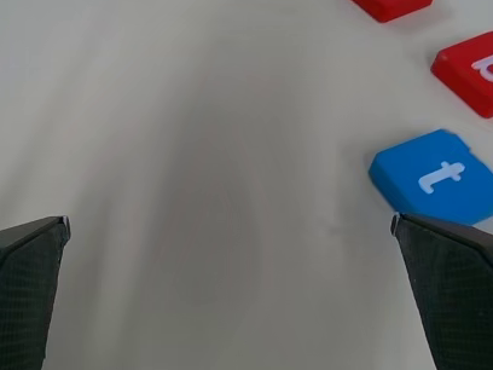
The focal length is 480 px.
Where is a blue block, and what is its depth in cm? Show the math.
Location: (428, 174)
Edge pixels: (400, 145), (474, 223)
Size in pixels = sqrt((474 - 400)**2 + (223 - 145)**2) = 108 px
Physical size ~ 3.4 cm
Distance from the camera = focal length * physical size / size in pixels = 480 * 3.4 / 108 = 15.1 cm
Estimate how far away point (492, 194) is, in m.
0.144
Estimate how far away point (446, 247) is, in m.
0.083
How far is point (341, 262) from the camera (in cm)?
14.1
